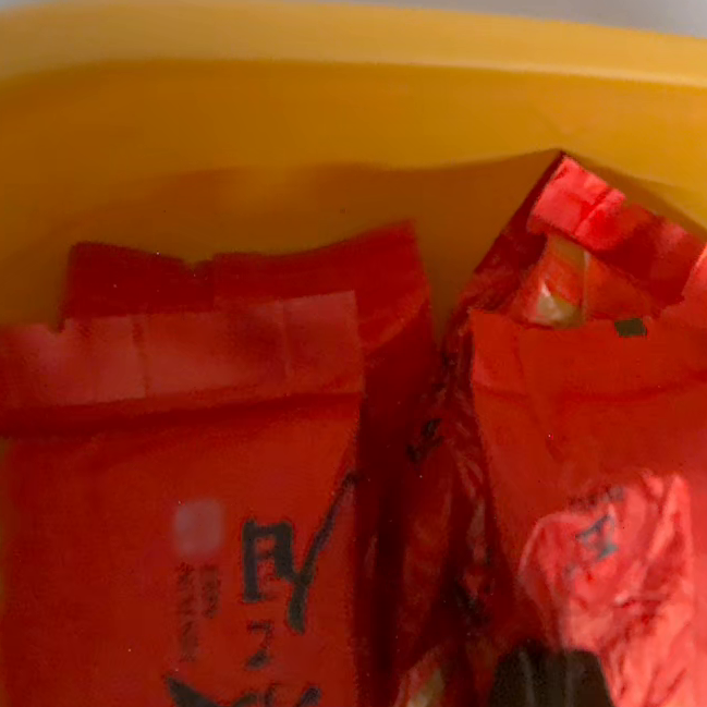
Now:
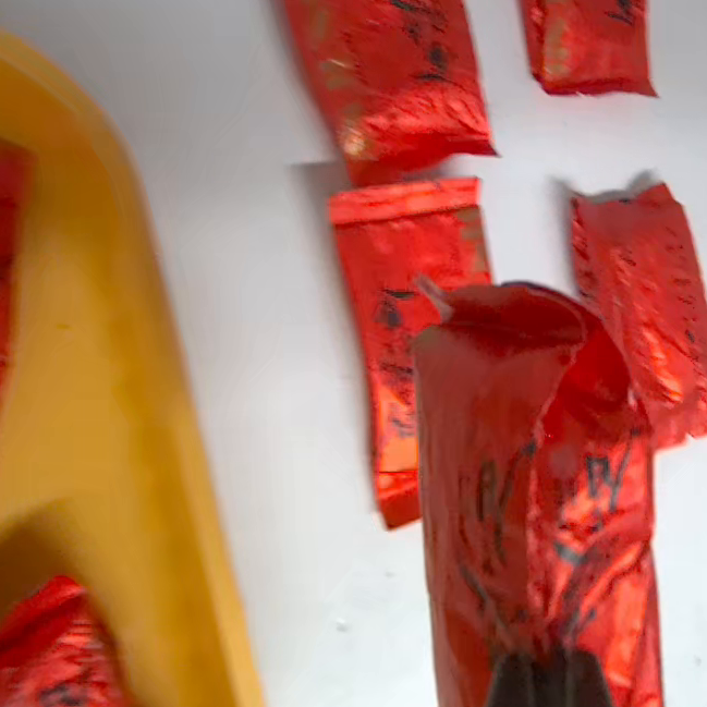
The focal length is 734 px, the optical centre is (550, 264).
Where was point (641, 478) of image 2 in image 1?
moved
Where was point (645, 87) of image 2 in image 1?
out of view
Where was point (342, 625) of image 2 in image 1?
out of view
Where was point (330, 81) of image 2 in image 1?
out of view
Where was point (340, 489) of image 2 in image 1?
out of view
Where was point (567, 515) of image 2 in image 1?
moved
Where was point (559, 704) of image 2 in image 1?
on the gripper
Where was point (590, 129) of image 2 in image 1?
out of view
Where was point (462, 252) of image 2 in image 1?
out of view
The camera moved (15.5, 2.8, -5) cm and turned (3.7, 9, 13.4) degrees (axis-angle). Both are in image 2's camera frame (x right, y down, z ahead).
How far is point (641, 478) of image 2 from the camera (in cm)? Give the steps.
In image 1: it moved, so can't triangulate
Estimated depth ≈ 9.6 cm
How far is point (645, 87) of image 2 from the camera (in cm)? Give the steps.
In image 1: out of view, so can't triangulate
Estimated depth ≈ 31.5 cm
